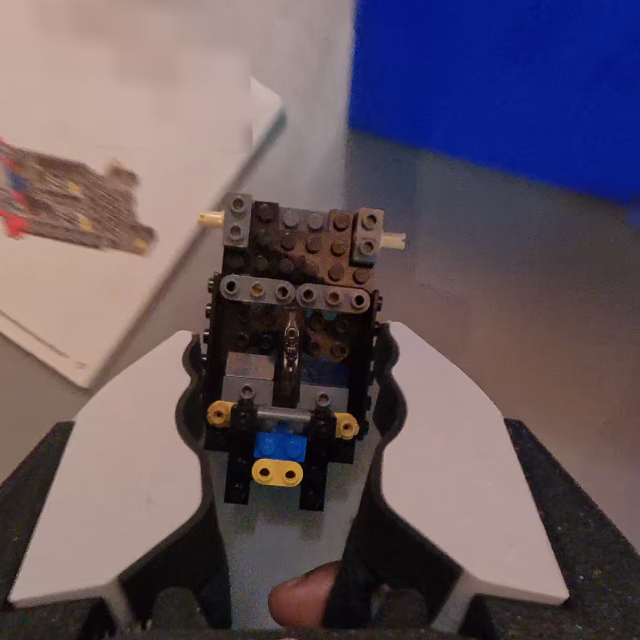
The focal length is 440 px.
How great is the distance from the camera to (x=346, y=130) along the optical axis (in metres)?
0.18

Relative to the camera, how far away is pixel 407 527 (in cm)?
6.7

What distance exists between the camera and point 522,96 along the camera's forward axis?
131 millimetres

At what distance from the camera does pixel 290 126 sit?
17.4cm

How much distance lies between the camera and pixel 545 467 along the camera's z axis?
3.14 inches

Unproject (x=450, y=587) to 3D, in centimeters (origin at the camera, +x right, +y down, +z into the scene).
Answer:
(1.9, 3.9, 6.1)

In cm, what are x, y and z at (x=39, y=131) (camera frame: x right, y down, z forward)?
(-10.2, -6.7, 16.1)

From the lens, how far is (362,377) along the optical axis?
0.14m

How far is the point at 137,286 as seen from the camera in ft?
0.52

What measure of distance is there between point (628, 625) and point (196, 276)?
0.15m

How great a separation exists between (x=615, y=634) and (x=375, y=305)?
99 mm

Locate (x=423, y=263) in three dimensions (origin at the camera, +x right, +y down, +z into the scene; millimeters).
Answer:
(38, -20, 172)

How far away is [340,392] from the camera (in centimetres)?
14.0

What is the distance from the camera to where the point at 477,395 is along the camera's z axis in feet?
0.32
